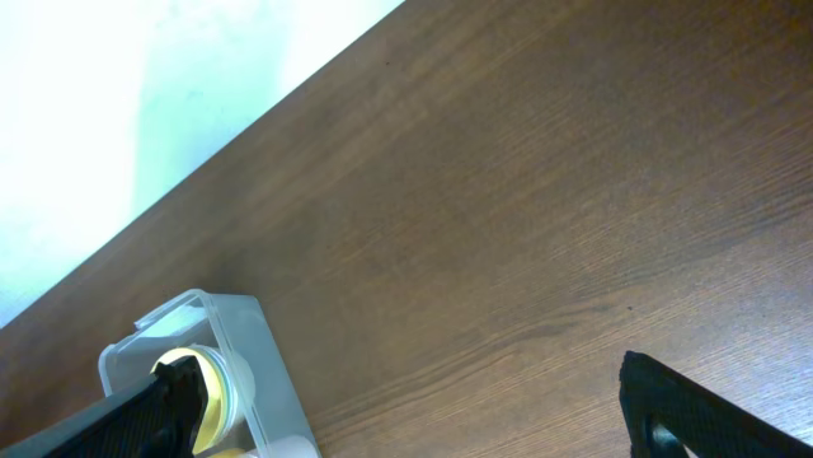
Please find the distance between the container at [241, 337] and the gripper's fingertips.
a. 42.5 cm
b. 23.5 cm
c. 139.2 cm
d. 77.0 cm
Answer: a.
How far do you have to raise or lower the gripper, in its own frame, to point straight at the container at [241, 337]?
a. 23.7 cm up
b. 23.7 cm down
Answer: b.
